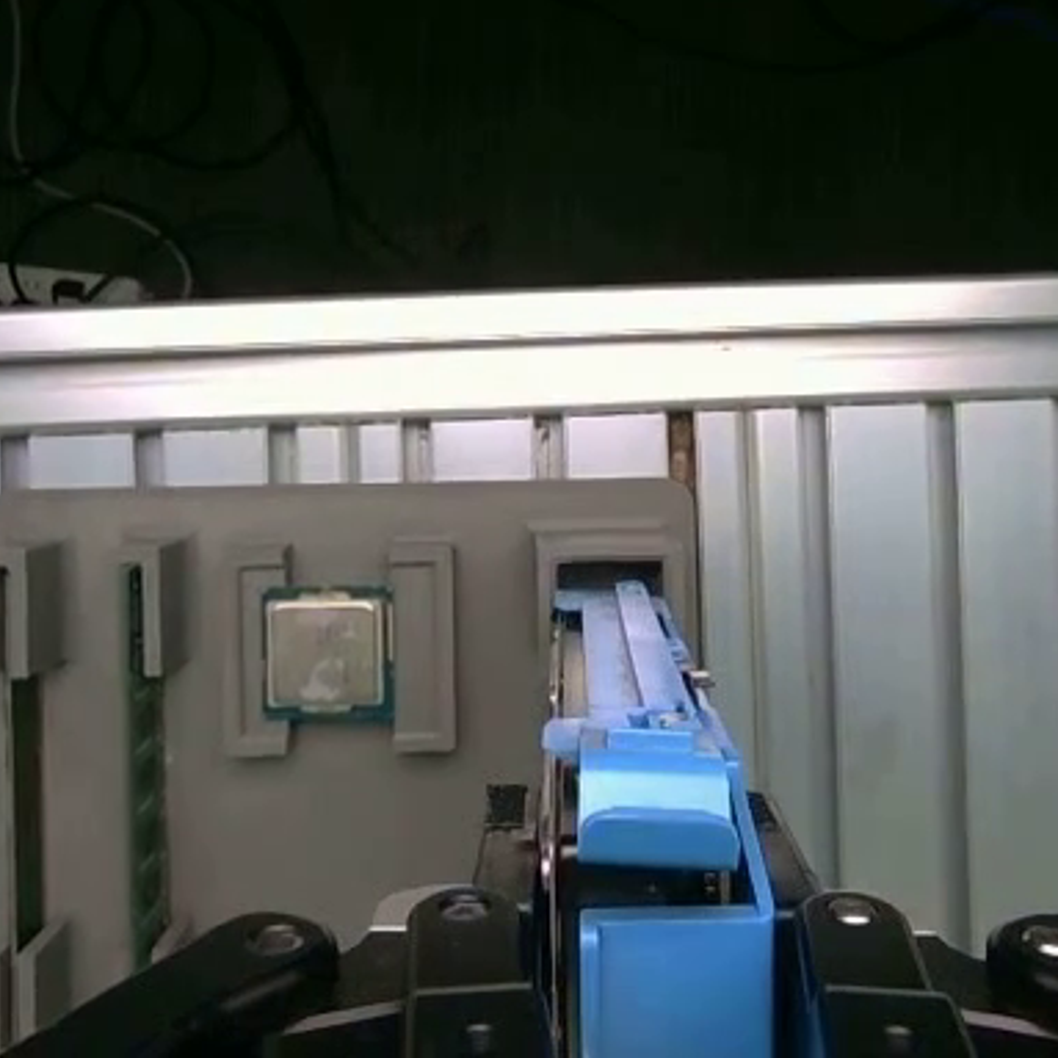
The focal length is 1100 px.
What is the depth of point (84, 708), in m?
0.32
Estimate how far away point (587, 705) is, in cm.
17.4
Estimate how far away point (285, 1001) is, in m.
0.10
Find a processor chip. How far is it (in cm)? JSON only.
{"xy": [324, 631], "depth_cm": 30.7}
